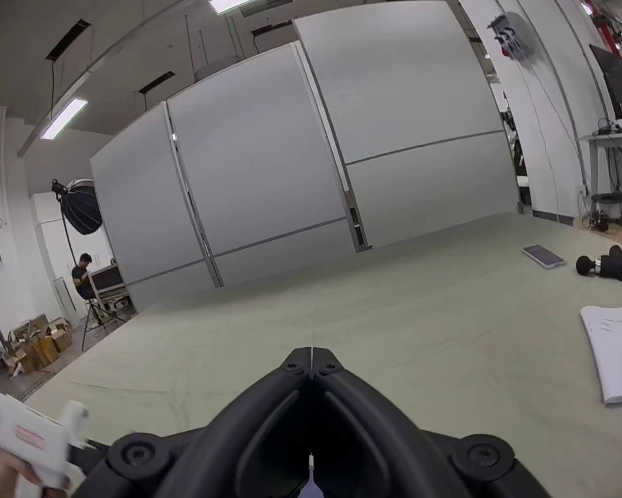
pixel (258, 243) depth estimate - 1.60 m
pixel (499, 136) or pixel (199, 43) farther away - pixel (199, 43)
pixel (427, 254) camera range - 0.83 m
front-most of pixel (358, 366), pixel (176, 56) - pixel (358, 366)
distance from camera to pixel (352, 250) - 1.55 m
